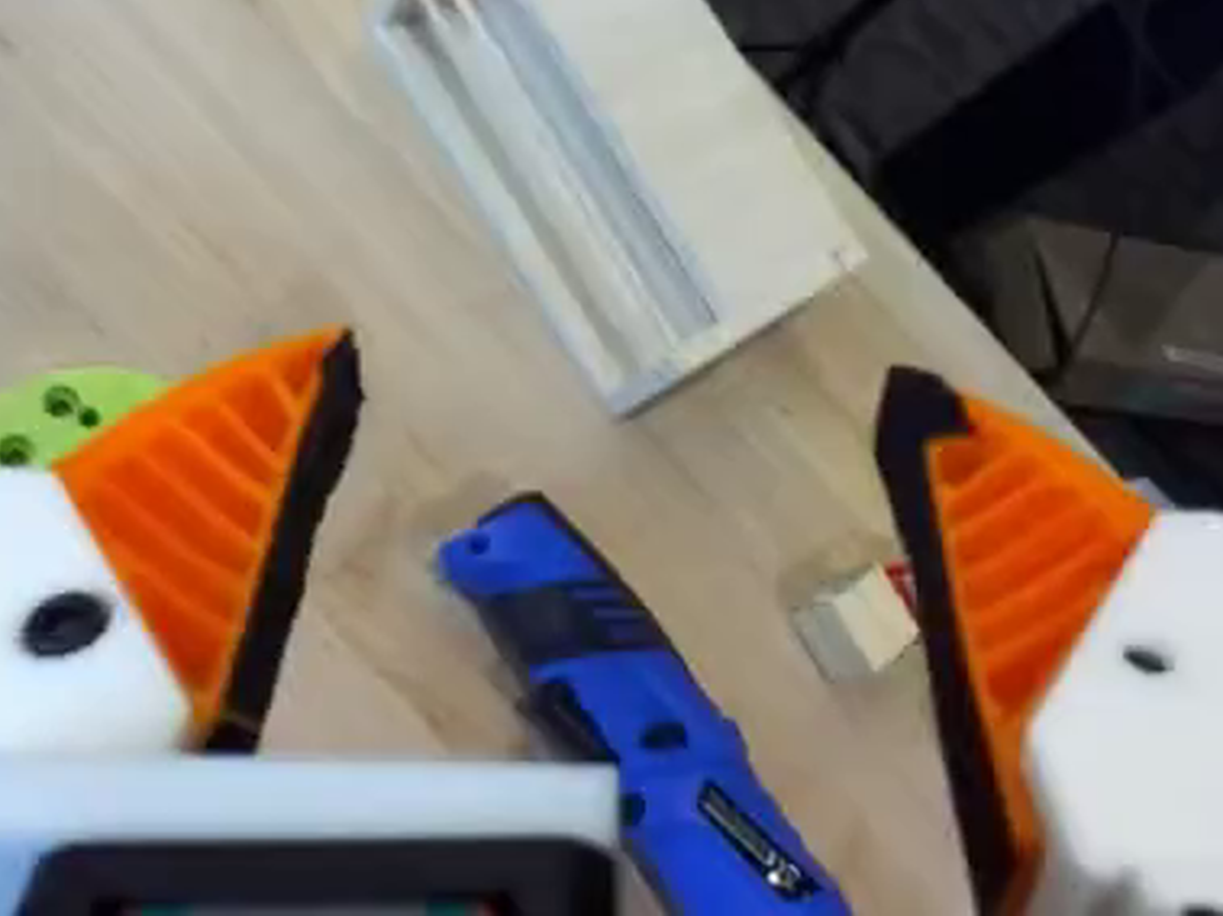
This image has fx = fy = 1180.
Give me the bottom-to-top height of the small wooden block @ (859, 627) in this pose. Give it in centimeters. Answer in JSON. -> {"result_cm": 3.2}
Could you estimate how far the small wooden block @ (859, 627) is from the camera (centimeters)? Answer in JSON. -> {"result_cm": 42.9}
